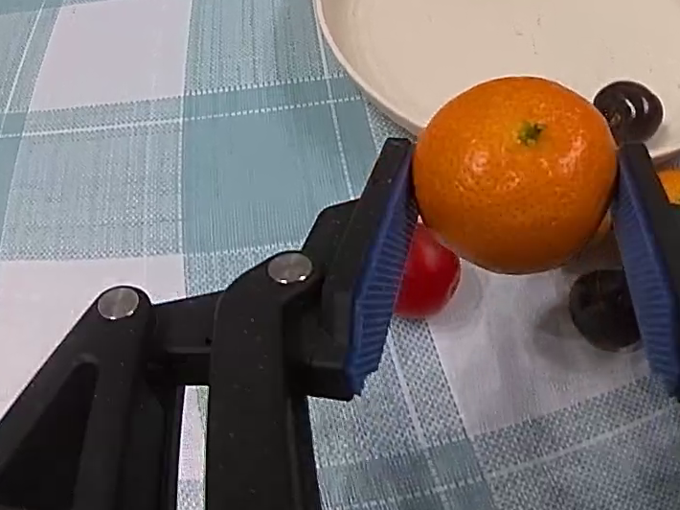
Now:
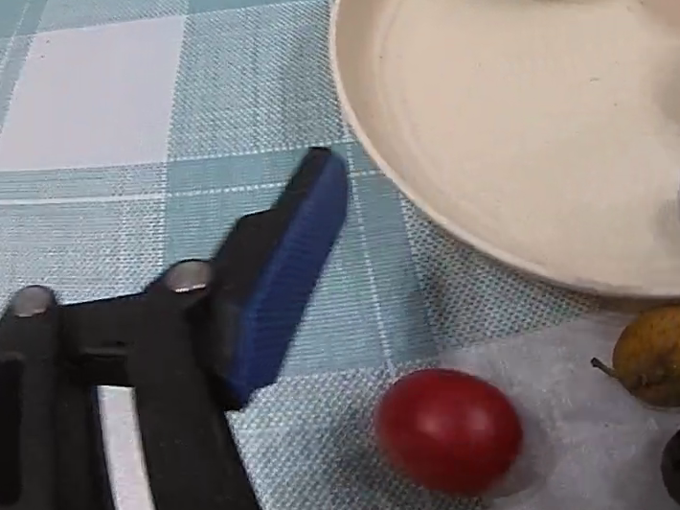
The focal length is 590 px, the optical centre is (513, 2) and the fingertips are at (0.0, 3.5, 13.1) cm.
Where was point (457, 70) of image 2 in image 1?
[413, 25]
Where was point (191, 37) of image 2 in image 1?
[197, 6]
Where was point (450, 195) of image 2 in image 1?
[416, 116]
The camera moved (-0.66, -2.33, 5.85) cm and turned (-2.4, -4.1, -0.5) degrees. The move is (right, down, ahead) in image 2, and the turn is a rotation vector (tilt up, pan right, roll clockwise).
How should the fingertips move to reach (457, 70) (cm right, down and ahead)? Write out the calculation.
In image 1: (413, 25)
Lens distortion: small
Without the rotation = (413, 25) rotated by (2.4, 4.1, 0.5) degrees = (456, -1)
Shift in y = -1 - 70 = -71 px
Pixels from centre = -1 - 2 = -3 px
Depth = (focal length * move down - pixels from centre * move ahead) / shift = (590 * (-2.33) - (-3) * 5.85) / (-71) = (-1374.7 - (-17.55)) / (-71) = -1357.15 / (-71) = 19.1 cm
Right of the camera = (x - centre x) * depth / focal length = (457 - 513) * 19.1 / 590 = -1.8 cm
Down from the camera = (y - centre y) * depth / focal length = (70 - 2) * 19.1 / 590 = 2.2 cm
Offset = (right, down, depth) - fingertips = (-1.8, 2.2, 19.1) - (0.0, 3.5, 13.1) = (-1.8, -1.3, 6.0) cm
Is that point where the fingertips would close? no
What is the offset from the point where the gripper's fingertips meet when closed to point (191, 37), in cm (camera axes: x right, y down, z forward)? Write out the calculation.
In image 1: (197, 6)
Lens distortion: noticeable, but triangulation still works here
Without the rotation = (197, 6) rotated by (2.4, 4.1, 0.5) degrees = (249, -21)
Shift in x = 249 - 191 = 58 px
Pixels from centre = 249 - 513 = -264 px
Depth = (focal length * move right - pixels from centre * move ahead) / shift = (590 * (-0.66) - (-264) * 5.85) / 58 = (-389.4 - (-1544.4)) / 58 = 1155 / 58 = 19.9 cm
Right of the camera: about -12.2 cm
Down from the camera: about 1.3 cm
Offset = (right, down, depth) - fingertips = (-12.2, 1.3, 19.9) - (0.0, 3.5, 13.1) = (-12.2, -2.2, 6.8) cm
Is that point where the fingertips would close? no
